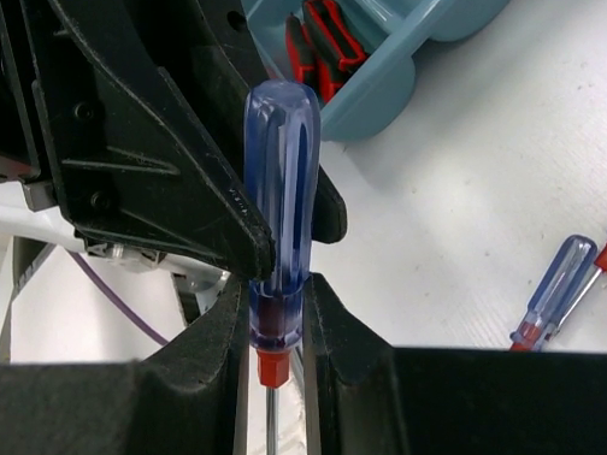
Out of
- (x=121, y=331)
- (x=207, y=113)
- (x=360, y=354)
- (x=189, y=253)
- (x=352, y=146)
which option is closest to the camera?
(x=360, y=354)

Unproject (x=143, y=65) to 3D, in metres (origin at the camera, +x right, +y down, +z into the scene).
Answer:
(-0.043, -0.044, 0.124)

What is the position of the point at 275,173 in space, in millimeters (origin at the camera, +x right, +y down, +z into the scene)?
(-7, -13, 115)

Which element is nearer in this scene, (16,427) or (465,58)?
(16,427)

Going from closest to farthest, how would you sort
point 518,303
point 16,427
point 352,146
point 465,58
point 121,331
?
point 16,427, point 518,303, point 465,58, point 352,146, point 121,331

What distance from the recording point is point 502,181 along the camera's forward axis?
0.364m

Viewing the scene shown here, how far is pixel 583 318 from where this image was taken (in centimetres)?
30.9

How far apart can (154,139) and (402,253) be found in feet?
1.015

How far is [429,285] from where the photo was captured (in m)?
0.382

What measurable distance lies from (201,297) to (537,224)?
35.6 centimetres

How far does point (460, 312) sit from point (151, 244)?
277mm

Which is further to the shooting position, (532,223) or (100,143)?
(532,223)

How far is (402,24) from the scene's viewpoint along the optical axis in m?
0.344

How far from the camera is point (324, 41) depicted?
1.497 feet

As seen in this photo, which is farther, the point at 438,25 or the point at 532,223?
the point at 438,25

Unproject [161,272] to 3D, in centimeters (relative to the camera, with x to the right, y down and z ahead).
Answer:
(-18.7, 5.9, 62.0)

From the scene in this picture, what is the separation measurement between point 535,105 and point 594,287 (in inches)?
5.57

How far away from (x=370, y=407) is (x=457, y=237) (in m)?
0.351

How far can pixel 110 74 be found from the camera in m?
0.120

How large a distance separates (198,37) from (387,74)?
0.235m

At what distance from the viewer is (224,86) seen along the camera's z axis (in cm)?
14.9

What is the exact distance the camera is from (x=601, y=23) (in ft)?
1.134

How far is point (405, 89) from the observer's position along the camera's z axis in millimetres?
412
